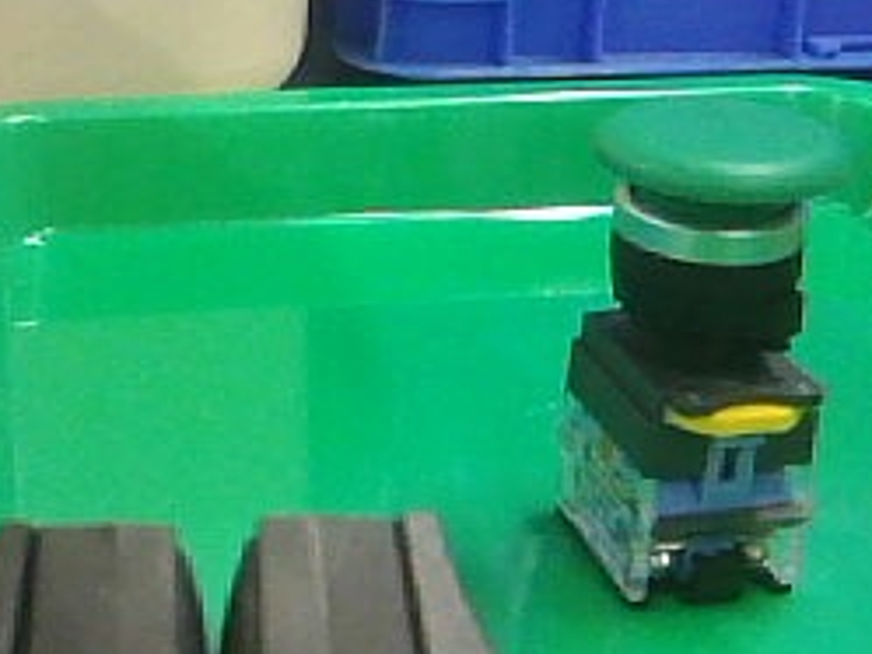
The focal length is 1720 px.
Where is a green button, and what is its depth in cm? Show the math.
Position in the image: (723, 152)
Edges: (600, 150), (845, 150)
Size in the image = 845 - 600 = 245 px
True size ~ 3.5 cm
Distance = focal length * true size / size in the image = 1720 * 3.5 / 245 = 24.6 cm
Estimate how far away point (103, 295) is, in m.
0.394
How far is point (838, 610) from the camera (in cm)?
27.8
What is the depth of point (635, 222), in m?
0.259
